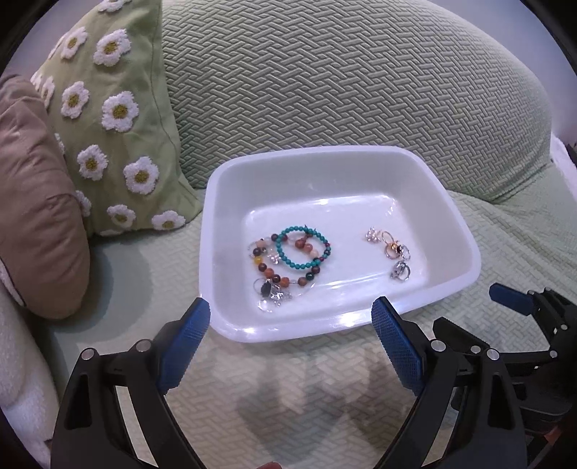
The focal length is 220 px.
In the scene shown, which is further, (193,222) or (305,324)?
(193,222)

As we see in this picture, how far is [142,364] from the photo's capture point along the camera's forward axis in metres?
0.06

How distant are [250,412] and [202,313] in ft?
0.57

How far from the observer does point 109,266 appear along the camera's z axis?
0.29 m

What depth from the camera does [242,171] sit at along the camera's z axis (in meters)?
0.27

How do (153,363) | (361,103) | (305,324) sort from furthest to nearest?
1. (361,103)
2. (305,324)
3. (153,363)

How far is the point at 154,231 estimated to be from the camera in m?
0.32

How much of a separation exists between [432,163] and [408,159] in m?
0.09

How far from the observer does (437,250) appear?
0.23m

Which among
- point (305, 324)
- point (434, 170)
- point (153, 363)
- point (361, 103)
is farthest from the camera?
point (434, 170)

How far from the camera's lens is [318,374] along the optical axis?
0.20 meters

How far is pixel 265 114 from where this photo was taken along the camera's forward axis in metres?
0.25

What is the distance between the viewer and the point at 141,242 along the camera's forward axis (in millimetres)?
309

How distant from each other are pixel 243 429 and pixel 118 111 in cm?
37.6

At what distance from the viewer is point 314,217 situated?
0.981 ft

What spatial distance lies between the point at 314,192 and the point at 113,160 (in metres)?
0.27

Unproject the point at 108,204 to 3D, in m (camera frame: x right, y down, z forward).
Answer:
(-0.245, -0.058, 0.230)

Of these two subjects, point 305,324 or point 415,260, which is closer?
point 305,324

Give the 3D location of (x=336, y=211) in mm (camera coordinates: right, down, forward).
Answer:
(70, -48, 299)

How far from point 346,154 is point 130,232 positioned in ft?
1.20

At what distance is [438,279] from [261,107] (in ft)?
1.03

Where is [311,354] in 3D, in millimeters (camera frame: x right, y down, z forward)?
(28, 114, 216)
